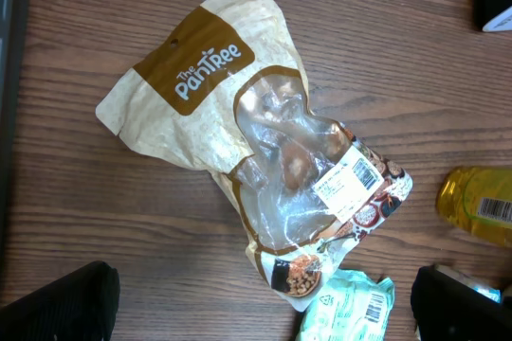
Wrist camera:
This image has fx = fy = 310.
In this frame rotated by 180 degrees, is the mint-green pack to the left or right of the yellow bottle at pixel [502, 203]?

right

Would the mint-green pack have to move rightward in the image to sit directly above or below the yellow bottle at pixel [502, 203]?

yes

